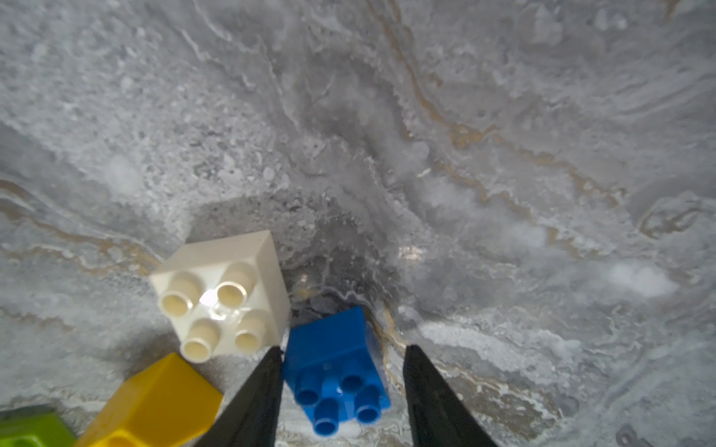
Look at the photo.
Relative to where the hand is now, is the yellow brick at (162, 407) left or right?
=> left
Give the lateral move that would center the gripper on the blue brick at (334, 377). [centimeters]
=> 0.5 cm left
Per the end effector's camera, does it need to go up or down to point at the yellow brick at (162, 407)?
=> down
